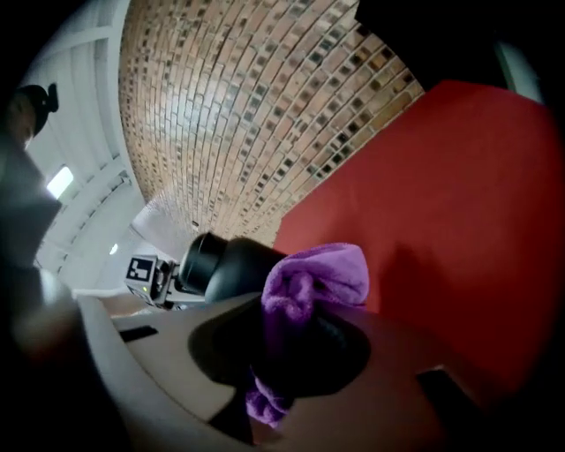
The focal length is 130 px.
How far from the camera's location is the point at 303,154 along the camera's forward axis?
0.642m

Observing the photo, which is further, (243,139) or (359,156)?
(243,139)

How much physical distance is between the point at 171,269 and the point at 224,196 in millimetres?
901

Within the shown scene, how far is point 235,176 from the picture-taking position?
0.859 m

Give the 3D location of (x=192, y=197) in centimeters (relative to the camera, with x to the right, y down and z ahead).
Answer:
(-87.4, -26.2, 117.1)

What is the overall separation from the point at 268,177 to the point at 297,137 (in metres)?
0.307

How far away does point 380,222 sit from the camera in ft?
0.611

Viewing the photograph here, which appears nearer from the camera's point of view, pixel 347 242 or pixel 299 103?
pixel 347 242

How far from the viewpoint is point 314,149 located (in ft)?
1.981

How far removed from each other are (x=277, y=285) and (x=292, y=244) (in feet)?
1.091

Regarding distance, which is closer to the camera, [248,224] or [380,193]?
[380,193]

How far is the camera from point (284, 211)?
1.006 m

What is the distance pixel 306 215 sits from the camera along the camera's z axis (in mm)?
448

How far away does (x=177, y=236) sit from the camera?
90.83 inches

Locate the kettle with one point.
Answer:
(225, 265)

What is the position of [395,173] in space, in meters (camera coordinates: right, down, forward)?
(0.215, -0.095, 0.196)

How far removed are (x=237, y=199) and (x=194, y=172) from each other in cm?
41.1

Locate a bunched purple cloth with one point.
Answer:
(313, 283)

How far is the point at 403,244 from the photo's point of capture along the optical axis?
137 millimetres
